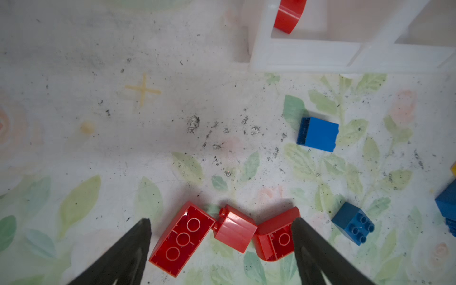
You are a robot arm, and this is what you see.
What's the actual width across the red lego at pixel (x=189, y=228), in cm?
Answer: 3.4 cm
How far off is the blue brick at pixel (x=350, y=219) from whoever took this picture, in cm?
Answer: 19.0 cm
Depth reading at the red lego at pixel (x=189, y=228), in cm?
Answer: 15.6 cm
